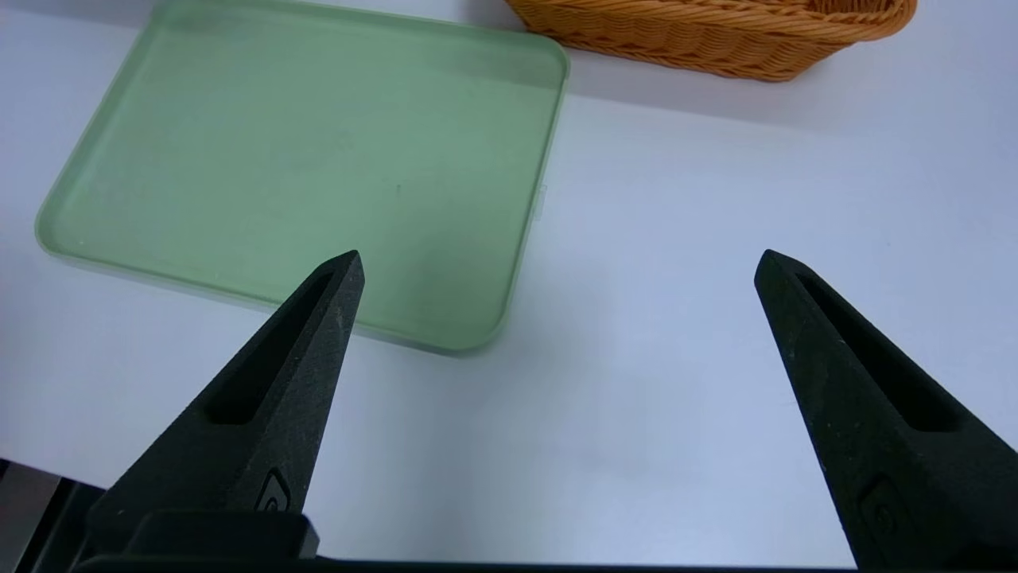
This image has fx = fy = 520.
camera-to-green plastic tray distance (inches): 17
